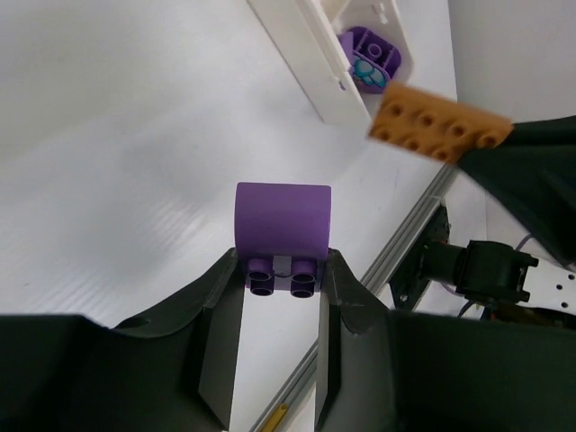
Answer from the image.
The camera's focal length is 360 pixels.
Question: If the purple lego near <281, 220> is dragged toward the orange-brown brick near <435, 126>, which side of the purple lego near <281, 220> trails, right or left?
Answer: left

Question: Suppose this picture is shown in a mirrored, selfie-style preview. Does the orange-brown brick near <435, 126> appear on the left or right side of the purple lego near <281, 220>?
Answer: left

